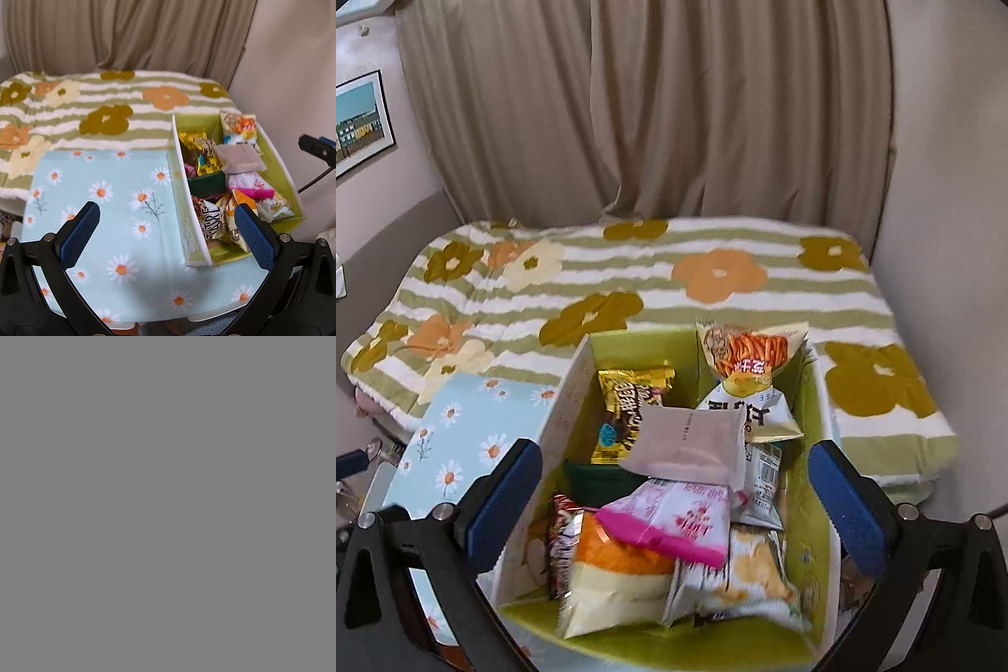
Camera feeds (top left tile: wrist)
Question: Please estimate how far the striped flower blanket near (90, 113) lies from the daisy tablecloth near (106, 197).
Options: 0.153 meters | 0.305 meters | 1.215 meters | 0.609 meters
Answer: 0.609 meters

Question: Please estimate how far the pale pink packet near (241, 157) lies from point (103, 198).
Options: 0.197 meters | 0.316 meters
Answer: 0.316 meters

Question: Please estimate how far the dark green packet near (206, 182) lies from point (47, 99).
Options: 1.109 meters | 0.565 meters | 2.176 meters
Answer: 1.109 meters

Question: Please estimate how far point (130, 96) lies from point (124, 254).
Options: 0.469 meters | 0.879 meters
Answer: 0.879 meters

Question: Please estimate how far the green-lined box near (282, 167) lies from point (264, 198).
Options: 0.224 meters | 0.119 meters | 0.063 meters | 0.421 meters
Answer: 0.119 meters

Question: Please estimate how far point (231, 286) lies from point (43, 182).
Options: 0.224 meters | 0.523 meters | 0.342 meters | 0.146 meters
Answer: 0.523 meters

